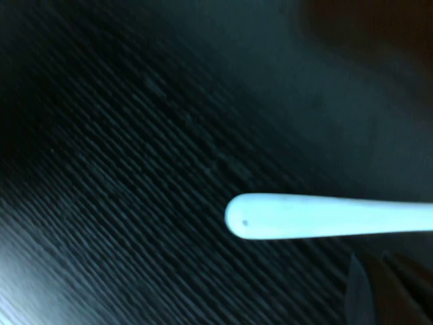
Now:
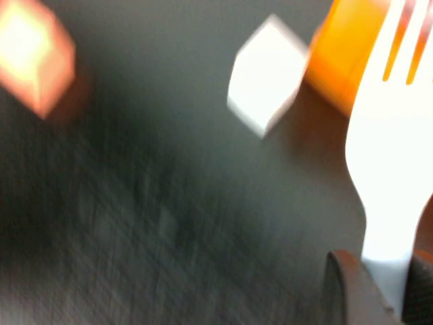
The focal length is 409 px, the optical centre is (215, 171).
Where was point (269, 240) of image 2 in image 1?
[276, 103]
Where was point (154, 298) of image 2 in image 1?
[139, 171]
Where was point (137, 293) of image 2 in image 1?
[119, 166]
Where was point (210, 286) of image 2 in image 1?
[205, 157]
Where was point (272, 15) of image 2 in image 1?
out of view
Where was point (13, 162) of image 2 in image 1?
out of view
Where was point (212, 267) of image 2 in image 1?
[206, 136]
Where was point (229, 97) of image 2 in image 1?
out of view
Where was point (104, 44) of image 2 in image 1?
out of view
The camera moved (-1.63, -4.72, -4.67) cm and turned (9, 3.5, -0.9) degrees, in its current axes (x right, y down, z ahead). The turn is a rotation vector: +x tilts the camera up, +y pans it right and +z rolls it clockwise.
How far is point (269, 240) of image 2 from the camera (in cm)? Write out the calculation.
Same point in image 1: (276, 103)
Lens distortion: small
Without the rotation = (276, 103) rotated by (-9, -3.5, 0.9) degrees = (251, 169)
Disparity in y = 169 - 240 = -71 px
Pixels from centre = 169 - 171 = -2 px
Depth = (focal length * move down - pixels from centre * move ahead) / disparity = (409 * (-4.72) - (-2) * (-4.67)) / (-71) = (-1930.48 - 9.34) / (-71) = -1939.82 / (-71) = 27.3 cm
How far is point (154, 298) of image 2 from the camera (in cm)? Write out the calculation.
Same point in image 1: (139, 171)
Lens distortion: small
Without the rotation = (139, 171) rotated by (-9, -3.5, 0.9) degrees = (111, 235)
Disparity in y = 235 - 298 = -63 px
Pixels from centre = 235 - 171 = 64 px
Depth = (focal length * move down - pixels from centre * move ahead) / disparity = (409 * (-4.72) - 64 * (-4.67)) / (-63) = (-1930.48 - (-298.88)) / (-63) = -1631.6 / (-63) = 25.9 cm
